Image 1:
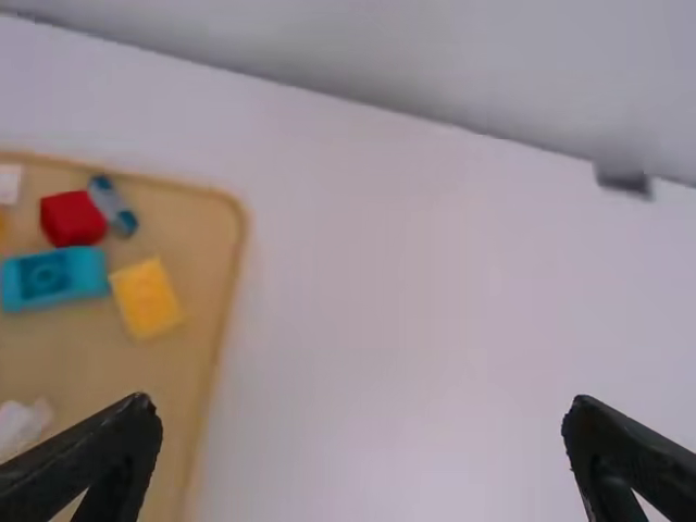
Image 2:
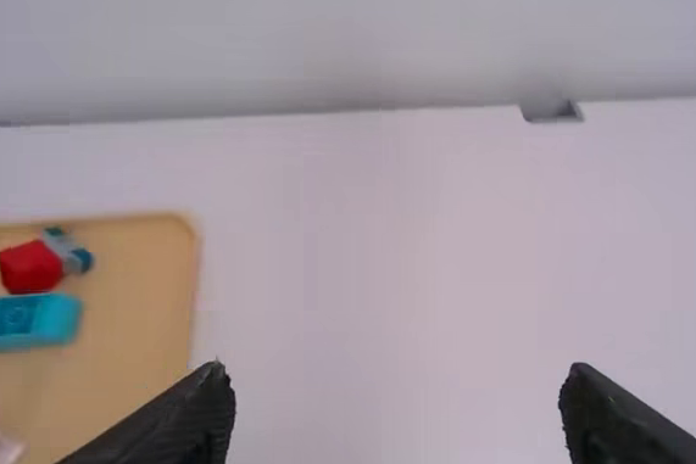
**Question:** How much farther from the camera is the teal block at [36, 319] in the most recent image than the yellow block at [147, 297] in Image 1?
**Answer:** 48 millimeters

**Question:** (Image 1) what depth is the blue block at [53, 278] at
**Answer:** ~272 millimeters

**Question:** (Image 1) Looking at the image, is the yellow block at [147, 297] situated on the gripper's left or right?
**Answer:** left

